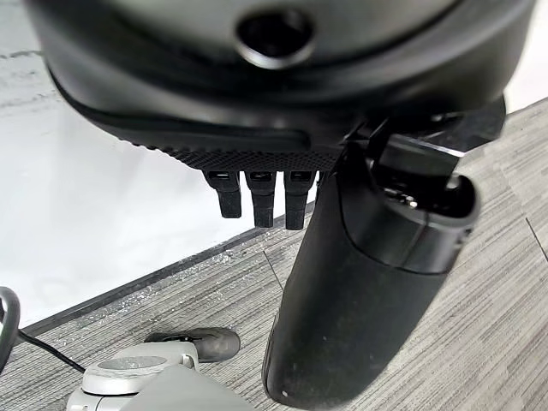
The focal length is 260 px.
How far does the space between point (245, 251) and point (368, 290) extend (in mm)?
556

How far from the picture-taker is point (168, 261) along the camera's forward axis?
19.97 inches

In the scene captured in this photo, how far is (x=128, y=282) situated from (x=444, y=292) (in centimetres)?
77.7

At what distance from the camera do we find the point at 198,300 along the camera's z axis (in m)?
0.553

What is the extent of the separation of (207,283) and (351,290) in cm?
55.0

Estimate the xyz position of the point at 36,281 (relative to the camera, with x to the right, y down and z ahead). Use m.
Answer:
(-0.384, 0.100, 0.399)

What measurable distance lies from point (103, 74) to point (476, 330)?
0.947 metres

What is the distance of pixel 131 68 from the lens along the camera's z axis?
1.94 inches

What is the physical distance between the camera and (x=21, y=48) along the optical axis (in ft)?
0.658

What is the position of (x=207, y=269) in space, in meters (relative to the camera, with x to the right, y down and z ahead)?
(-0.171, 0.116, 0.569)

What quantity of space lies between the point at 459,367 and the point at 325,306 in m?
0.856

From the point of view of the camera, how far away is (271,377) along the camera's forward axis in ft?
0.308

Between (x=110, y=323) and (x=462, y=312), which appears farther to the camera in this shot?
(x=462, y=312)

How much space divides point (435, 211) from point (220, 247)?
53.6cm

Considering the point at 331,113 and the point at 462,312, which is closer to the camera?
the point at 331,113

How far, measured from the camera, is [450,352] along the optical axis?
0.691m

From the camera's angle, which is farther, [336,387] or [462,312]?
[462,312]

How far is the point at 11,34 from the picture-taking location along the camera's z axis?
19.2 cm

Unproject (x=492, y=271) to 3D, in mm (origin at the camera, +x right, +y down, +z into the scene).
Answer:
(620, 167, 781)

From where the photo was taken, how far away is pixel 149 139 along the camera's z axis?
0.214 ft

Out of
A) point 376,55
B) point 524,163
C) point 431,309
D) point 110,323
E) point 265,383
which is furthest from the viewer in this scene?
point 524,163

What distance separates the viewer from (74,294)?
0.459 m

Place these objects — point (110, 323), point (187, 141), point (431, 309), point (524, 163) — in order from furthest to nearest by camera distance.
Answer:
1. point (524, 163)
2. point (431, 309)
3. point (110, 323)
4. point (187, 141)
